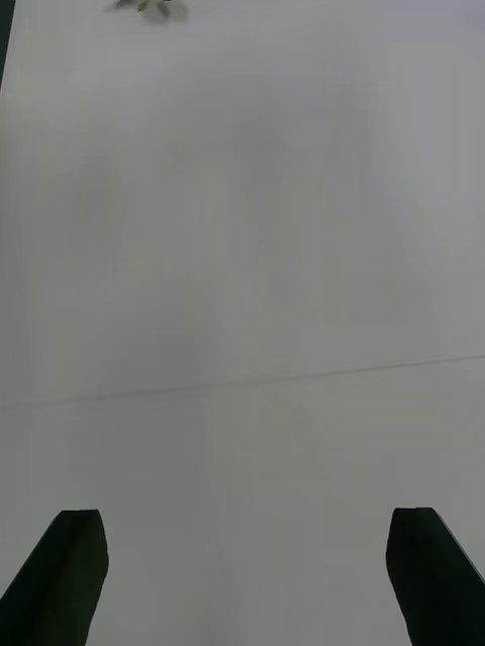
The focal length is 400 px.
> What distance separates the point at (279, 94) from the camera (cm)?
Approximately 36.3 cm.
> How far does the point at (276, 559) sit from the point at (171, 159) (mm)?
It comes to 321 mm.
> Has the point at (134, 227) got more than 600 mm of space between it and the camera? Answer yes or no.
no
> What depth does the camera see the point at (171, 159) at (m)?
Its depth is about 0.353 m.
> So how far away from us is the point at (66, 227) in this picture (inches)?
It's about 13.5 in away.
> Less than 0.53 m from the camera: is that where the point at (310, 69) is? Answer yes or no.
yes
